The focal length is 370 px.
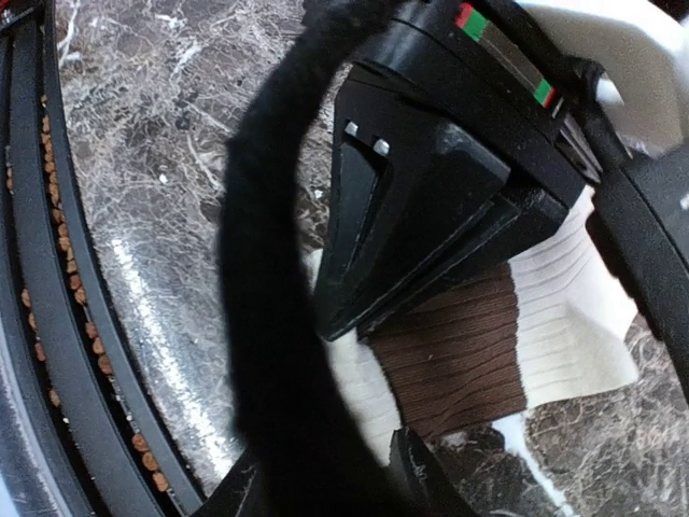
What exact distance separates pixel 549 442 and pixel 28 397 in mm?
221

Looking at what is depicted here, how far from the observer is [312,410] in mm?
125

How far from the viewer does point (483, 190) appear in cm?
7.1

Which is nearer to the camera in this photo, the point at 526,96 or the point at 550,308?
the point at 526,96

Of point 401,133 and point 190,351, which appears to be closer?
point 401,133

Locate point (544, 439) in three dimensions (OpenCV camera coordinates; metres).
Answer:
(0.088, 0.076, 0.126)

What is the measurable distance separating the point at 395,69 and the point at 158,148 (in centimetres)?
14.3

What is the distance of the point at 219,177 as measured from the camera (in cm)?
15.5

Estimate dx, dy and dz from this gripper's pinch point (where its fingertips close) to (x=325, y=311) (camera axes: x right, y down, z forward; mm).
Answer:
(-3, -35, 22)

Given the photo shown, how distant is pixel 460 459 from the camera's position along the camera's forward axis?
0.399 feet

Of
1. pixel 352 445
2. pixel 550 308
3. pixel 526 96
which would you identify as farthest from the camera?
pixel 550 308

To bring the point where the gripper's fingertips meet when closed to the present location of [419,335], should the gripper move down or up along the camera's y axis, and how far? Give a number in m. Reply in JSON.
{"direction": "up", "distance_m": 0.023}

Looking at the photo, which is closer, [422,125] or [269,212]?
[422,125]

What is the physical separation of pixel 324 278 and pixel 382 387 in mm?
47

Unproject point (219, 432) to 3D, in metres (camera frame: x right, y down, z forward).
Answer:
(-0.042, 0.062, 0.119)

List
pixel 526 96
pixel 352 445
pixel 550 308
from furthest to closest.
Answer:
pixel 550 308 > pixel 352 445 > pixel 526 96

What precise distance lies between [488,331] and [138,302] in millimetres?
141

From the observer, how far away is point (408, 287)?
103 mm

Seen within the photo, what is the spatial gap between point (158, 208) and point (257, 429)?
0.100 m

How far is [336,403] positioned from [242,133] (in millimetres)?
126

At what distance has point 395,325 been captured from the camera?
136 millimetres

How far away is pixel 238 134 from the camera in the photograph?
0.164 metres

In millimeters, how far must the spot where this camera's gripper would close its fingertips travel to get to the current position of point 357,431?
32

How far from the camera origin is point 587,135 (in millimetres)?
69

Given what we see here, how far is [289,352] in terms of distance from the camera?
0.432ft

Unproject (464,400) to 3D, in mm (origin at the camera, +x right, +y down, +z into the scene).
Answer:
(50, 54, 128)

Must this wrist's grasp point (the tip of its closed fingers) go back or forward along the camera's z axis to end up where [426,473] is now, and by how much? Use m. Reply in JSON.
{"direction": "back", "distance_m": 0.024}
